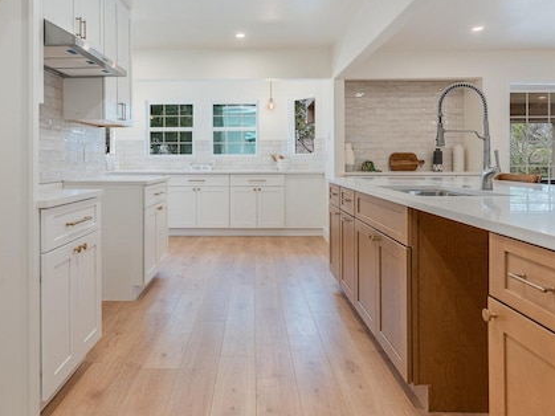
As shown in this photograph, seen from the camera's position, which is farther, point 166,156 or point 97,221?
point 166,156

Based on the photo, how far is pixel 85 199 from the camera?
201cm

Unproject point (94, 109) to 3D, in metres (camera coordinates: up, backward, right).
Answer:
(0.71, -3.00, -1.31)

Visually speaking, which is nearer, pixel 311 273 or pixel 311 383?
pixel 311 383

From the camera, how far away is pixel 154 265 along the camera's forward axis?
11.9ft

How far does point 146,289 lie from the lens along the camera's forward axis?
360 centimetres

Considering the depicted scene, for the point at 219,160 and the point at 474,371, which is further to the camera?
the point at 219,160

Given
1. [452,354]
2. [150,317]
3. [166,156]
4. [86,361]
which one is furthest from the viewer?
[166,156]

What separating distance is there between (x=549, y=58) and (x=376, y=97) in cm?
209

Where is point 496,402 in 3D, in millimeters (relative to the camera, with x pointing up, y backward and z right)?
(-497, -1207, 558)

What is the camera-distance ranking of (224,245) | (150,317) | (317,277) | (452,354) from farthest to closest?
(224,245) > (317,277) > (150,317) > (452,354)

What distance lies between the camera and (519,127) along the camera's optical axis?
5831 millimetres

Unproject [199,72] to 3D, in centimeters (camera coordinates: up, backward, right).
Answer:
(174, -543, -101)

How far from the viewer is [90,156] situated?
352cm

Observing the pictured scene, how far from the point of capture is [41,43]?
66.1 inches

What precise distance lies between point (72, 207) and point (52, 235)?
0.65 feet

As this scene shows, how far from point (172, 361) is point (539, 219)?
5.99ft

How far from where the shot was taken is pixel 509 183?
2.96 meters

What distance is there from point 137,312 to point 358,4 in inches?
129

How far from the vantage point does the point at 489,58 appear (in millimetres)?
5491

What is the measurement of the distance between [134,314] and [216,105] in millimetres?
4449

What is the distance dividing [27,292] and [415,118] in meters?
5.30

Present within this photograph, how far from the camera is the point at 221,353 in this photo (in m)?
2.40
